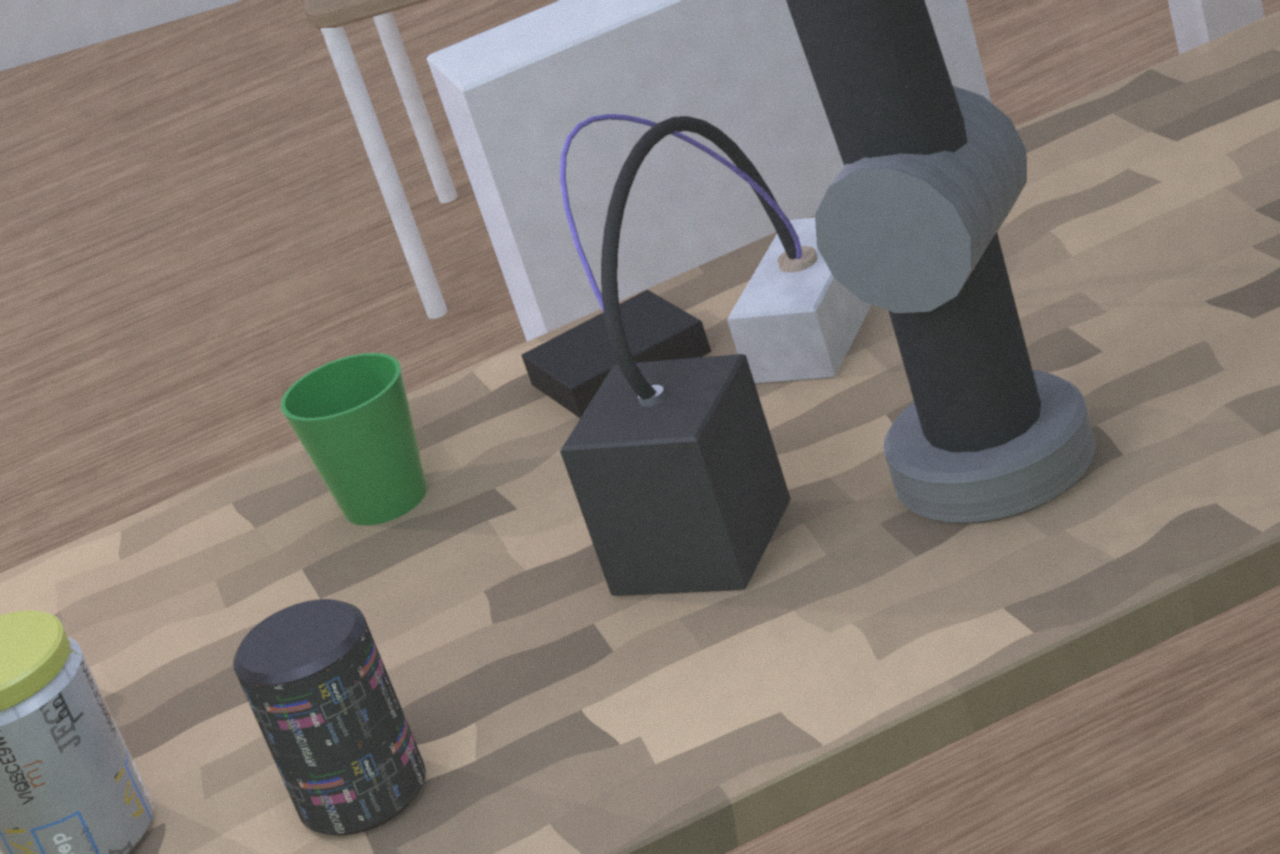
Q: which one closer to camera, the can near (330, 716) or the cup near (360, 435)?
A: the can
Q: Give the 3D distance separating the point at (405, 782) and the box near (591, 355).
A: 0.44 meters
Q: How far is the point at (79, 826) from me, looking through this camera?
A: 1.52 meters
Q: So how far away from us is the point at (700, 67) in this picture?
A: 2.97 meters
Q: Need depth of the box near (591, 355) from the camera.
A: 1.85 meters
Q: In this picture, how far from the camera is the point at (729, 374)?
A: 1.60 meters
